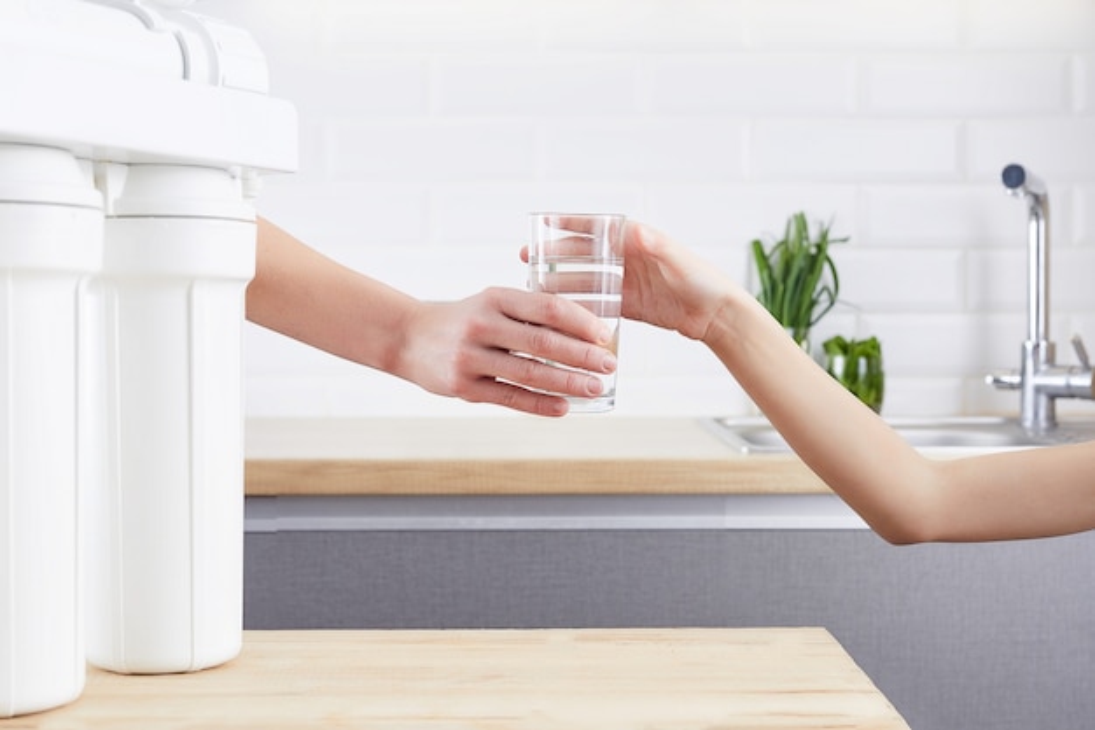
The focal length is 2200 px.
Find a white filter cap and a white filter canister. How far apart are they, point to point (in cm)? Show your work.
White filter cap: at (182, 193), depth: about 131.8 cm
White filter canister: at (170, 424), depth: about 132.1 cm
Difference in the image plane: about 13.9 cm
Depth difference = 132.1 - 131.8 = 0.3 cm
Distance = sqrt(difference in the image plane^2 + depth difference^2) = sqrt(13.9^2 + 0.3^2) = 13.9 cm
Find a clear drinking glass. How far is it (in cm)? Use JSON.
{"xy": [581, 275], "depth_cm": 141.0}
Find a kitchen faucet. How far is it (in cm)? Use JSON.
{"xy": [1036, 343], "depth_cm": 268.7}
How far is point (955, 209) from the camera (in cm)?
283.1
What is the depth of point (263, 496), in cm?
225.5
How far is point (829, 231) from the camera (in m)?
2.83
